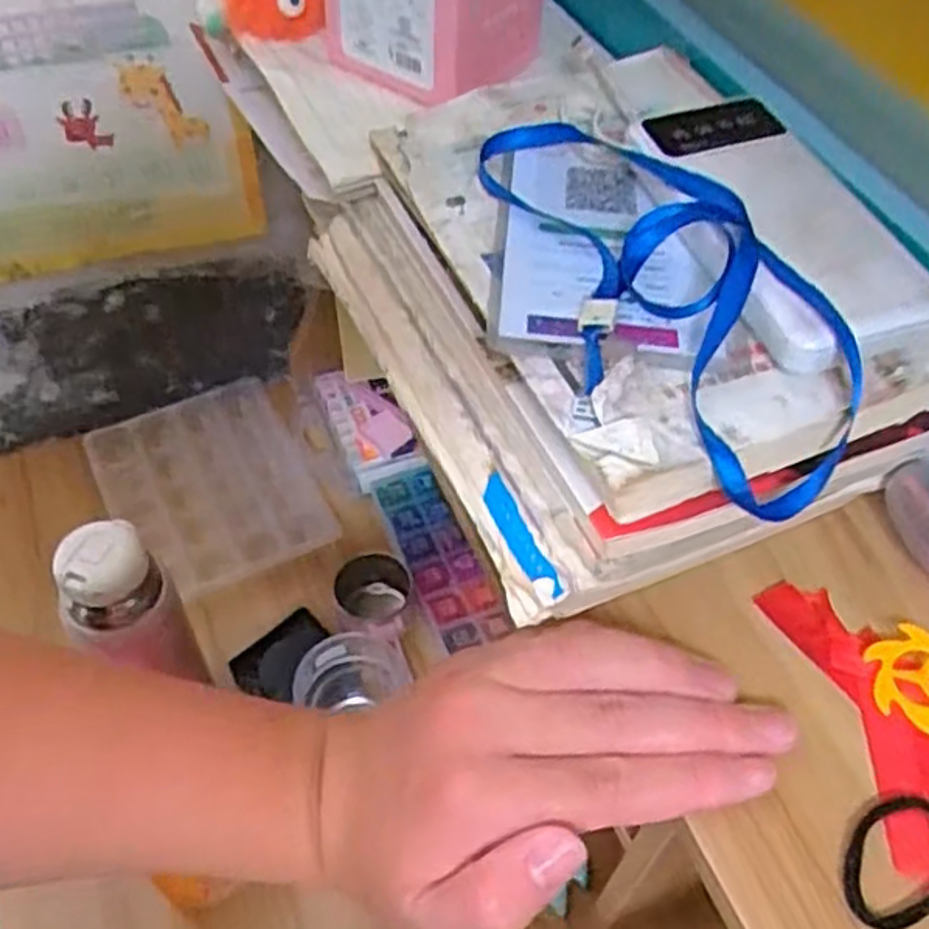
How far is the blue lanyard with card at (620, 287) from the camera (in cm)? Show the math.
Opposite edges: (503, 131), (822, 492)
Real span ~ 18.4 cm
Apparent span = sqrt((822 - 503)**2 + (492 - 131)**2) = 482 px
Focal length ~ 920 px
Depth = focal length * real span / apparent span = 920 * 18.4 / 482 = 35.1 cm
